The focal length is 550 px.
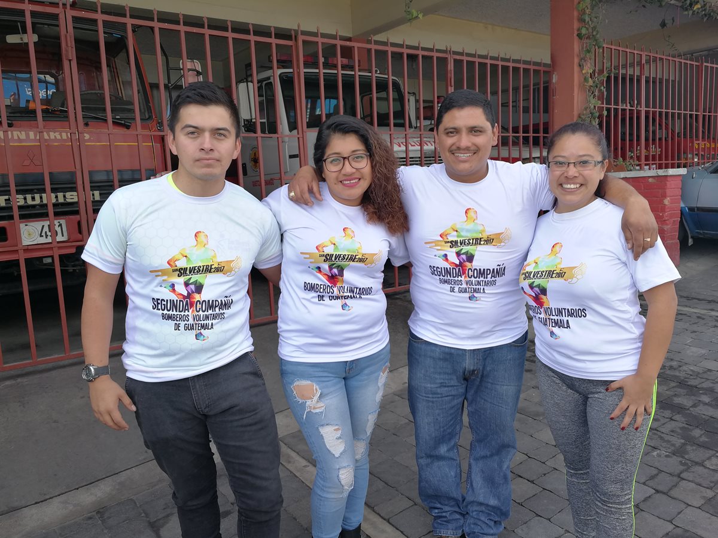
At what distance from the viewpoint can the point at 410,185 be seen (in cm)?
231

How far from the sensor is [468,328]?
2.20 meters

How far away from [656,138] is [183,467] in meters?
8.67

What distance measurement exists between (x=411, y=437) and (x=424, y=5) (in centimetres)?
606

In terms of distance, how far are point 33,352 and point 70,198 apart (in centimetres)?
126

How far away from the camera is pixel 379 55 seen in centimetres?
1120

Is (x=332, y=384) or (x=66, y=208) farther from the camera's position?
(x=66, y=208)

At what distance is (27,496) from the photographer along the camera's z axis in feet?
9.18

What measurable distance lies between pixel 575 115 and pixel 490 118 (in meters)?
5.00

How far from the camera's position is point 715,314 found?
5.64 meters

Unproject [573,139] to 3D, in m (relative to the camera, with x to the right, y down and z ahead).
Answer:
(0.74, -0.45, 1.92)

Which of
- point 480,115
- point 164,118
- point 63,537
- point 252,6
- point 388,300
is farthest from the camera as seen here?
point 252,6

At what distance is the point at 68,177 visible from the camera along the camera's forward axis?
446cm

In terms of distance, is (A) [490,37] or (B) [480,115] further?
(A) [490,37]

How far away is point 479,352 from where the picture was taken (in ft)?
7.26

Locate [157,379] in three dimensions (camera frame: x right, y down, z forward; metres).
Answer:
(-0.66, 0.36, 1.80)

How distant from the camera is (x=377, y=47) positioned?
16.7 feet

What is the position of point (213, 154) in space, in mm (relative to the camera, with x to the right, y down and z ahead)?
(-467, -369, 1781)

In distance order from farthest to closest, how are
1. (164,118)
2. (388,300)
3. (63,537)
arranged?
(388,300) → (164,118) → (63,537)

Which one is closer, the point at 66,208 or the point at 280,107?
the point at 66,208

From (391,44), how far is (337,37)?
512 centimetres

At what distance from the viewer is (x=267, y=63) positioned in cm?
923

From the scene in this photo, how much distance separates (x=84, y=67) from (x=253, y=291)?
2.81 metres
